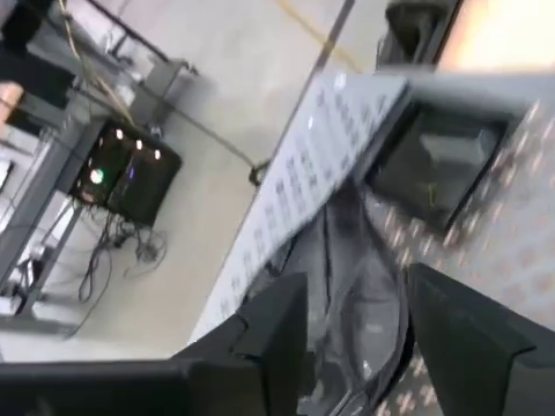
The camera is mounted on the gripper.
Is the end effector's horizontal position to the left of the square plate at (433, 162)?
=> Yes.
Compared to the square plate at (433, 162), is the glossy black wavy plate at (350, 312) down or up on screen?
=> down
